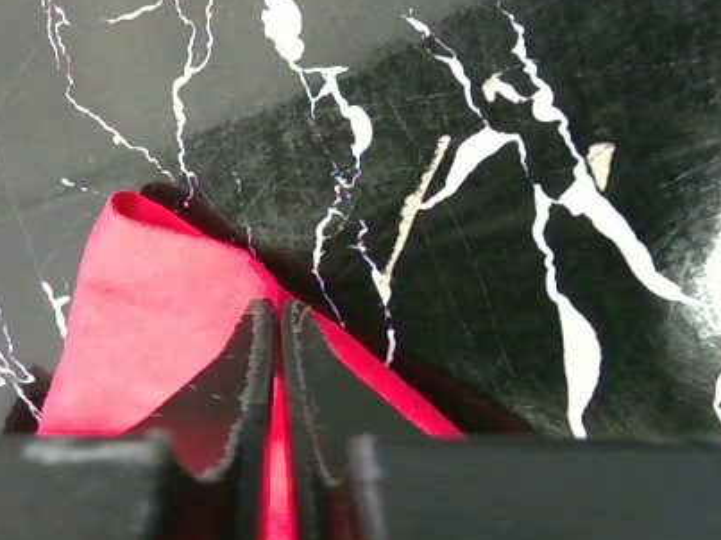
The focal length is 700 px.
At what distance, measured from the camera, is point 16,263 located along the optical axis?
0.186 meters

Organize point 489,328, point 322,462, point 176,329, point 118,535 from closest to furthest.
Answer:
point 118,535
point 322,462
point 489,328
point 176,329

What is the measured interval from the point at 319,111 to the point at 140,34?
4.7 centimetres

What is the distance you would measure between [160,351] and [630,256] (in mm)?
105

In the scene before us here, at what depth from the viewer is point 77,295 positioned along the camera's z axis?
0.554 ft

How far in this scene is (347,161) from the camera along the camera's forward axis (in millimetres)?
142

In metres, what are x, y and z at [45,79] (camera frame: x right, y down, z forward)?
(-0.079, -0.048, 0.165)

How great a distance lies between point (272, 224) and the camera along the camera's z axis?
15.3cm

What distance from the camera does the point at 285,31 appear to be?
0.457 ft

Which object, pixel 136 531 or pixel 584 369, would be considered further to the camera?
pixel 584 369

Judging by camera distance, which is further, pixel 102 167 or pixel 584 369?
pixel 102 167

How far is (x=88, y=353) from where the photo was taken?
0.172 meters

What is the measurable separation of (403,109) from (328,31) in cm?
2.2

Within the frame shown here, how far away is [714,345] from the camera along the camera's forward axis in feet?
0.419

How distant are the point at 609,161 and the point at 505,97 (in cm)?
2.1

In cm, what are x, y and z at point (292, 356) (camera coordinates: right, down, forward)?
(-1.2, 1.4, 11.8)

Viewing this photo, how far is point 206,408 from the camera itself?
0.090 metres

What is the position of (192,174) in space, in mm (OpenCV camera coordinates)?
(-39, -22, 157)

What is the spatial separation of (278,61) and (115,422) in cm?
10.1

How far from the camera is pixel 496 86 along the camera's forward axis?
0.128 meters

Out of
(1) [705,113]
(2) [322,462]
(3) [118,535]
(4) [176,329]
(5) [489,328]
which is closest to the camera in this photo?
(3) [118,535]

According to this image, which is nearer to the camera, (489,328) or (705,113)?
(705,113)

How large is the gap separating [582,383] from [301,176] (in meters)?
0.068
